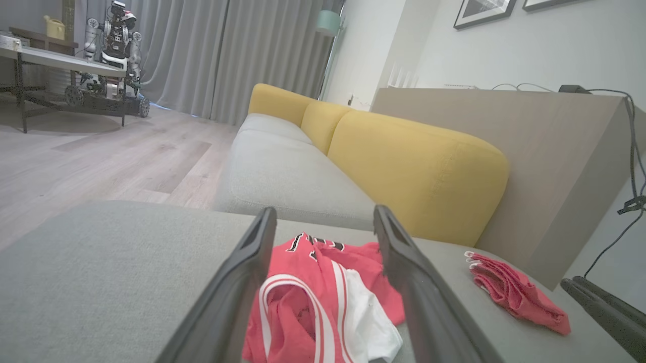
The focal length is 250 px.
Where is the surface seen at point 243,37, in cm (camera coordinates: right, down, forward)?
(-100.1, -180.5, 316.6)

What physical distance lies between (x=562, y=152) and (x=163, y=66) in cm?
387.5

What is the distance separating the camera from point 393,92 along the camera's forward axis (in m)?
1.664

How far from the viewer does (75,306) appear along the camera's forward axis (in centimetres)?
23.8

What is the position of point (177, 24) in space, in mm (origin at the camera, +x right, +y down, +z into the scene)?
(-1779, -1878, 2984)

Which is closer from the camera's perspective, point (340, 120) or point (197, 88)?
point (340, 120)

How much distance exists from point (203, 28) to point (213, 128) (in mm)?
1325

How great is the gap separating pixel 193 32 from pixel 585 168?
3.771 metres

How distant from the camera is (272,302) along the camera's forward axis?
0.768 ft

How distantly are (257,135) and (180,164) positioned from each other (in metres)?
0.625

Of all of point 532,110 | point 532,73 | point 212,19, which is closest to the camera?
point 532,110

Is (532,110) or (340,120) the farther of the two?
(340,120)

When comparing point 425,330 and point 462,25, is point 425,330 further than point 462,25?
No

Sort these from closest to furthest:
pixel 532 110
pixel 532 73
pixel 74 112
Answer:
pixel 532 110 < pixel 532 73 < pixel 74 112

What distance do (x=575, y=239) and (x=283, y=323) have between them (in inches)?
36.85

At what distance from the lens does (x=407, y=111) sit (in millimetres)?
1469

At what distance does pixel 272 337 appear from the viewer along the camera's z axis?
22.3 centimetres

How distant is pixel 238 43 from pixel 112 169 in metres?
2.536

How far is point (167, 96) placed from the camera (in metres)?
3.215

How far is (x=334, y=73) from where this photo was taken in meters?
3.022

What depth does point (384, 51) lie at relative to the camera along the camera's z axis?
1.843m

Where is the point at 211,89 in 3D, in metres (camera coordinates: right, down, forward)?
(-1.465, -1.154, 3.280)

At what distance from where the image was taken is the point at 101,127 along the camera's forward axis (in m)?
1.851
